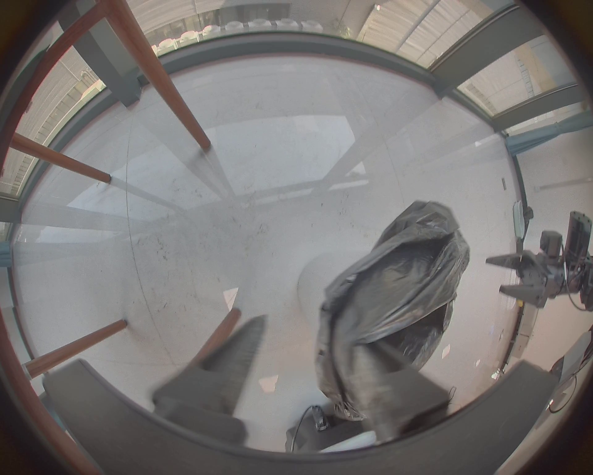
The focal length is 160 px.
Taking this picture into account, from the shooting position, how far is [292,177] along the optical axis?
0.35 metres

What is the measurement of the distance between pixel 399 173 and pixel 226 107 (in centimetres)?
51.8

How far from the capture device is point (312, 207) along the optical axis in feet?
1.20

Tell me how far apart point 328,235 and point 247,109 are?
38.3 cm

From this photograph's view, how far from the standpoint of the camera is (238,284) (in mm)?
342

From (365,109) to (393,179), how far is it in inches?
9.46

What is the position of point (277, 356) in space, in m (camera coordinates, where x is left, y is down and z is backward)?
(0.049, 0.312, -0.357)

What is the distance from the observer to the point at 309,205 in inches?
14.35

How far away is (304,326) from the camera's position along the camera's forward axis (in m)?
0.37

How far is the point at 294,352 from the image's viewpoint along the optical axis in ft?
1.20

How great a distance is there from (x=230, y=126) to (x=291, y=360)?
620 millimetres

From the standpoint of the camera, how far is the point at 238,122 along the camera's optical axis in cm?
32.5

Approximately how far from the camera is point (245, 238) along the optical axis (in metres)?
0.34

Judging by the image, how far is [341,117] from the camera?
1.223ft

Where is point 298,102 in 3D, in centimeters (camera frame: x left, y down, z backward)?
(-0.7, -36.3, -35.0)

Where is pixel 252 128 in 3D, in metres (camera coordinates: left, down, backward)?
(0.106, -0.263, -0.333)

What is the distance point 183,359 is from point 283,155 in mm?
599

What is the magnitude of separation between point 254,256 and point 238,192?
14.6 cm
